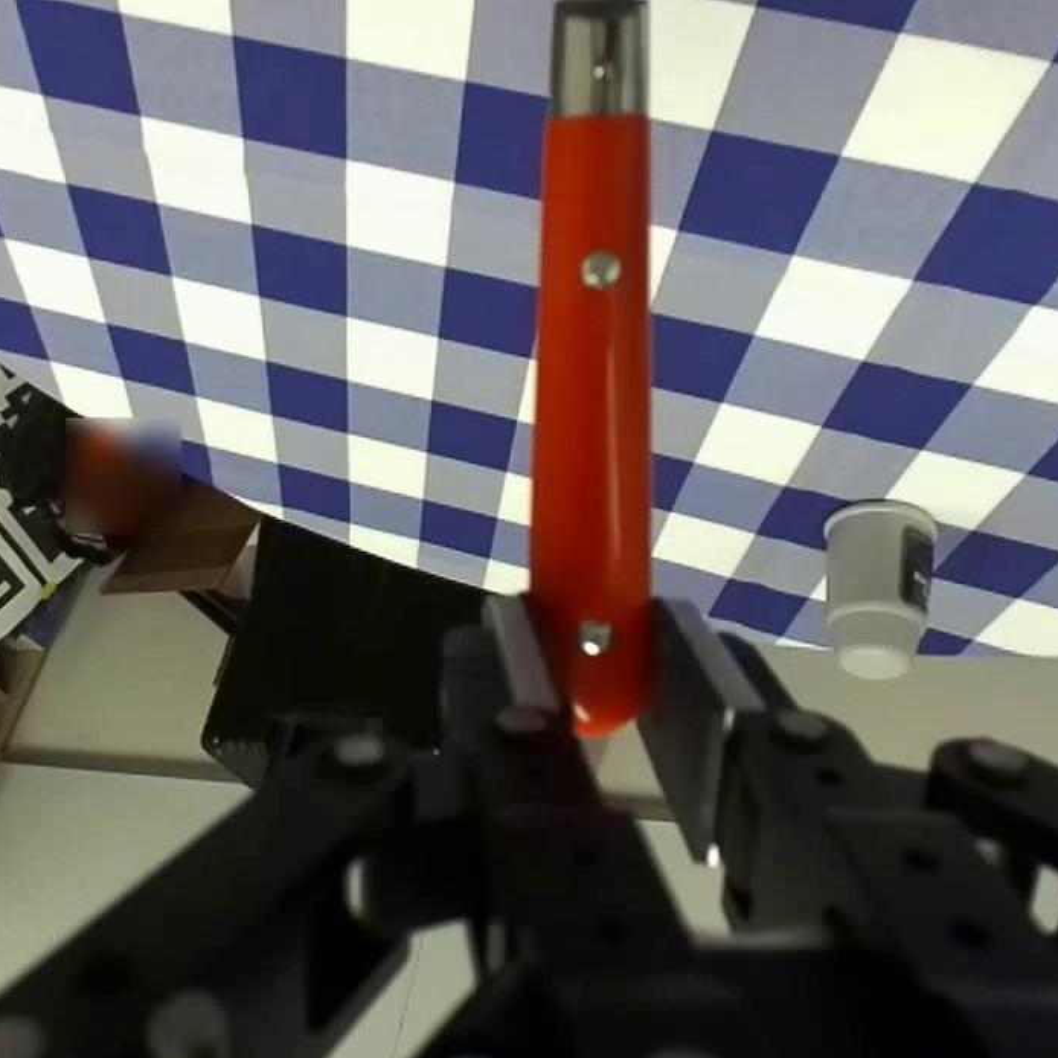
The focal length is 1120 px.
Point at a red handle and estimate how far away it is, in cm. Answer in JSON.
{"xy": [589, 430], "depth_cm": 15.7}
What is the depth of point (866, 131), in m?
0.34
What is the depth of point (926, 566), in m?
0.49
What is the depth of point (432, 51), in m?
0.36
